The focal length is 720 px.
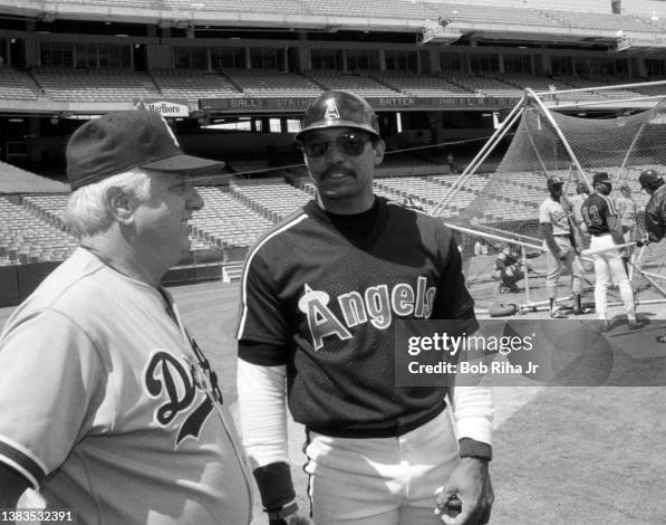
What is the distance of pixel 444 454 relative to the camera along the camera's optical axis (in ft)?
7.83

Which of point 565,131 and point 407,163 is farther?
point 407,163

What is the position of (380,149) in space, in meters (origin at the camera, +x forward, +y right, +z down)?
(2.60, 0.17, -0.41)

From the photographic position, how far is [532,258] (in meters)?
15.3

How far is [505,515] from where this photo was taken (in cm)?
381

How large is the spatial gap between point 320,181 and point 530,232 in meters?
9.91

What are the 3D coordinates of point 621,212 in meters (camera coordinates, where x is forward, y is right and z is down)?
(12.73, 5.10, -0.88)

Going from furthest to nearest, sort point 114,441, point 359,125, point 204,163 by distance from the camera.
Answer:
point 359,125, point 204,163, point 114,441

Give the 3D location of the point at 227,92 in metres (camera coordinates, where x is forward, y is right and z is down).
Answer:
(31.48, -4.63, -7.43)

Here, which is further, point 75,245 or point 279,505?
point 75,245

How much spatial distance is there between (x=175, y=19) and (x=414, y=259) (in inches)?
1222

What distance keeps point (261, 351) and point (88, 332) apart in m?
0.89

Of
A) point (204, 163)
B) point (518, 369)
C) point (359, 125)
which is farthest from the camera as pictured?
point (518, 369)

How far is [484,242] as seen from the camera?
504 inches

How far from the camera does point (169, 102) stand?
28.0 meters

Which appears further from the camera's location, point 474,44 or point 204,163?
point 474,44

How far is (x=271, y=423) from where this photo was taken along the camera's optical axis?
234cm

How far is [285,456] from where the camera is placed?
2.33 m

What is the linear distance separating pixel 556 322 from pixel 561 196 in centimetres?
221

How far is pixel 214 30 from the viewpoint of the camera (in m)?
34.1

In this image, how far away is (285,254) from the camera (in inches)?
94.2

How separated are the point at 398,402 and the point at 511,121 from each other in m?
10.8

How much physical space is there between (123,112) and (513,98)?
3589 centimetres
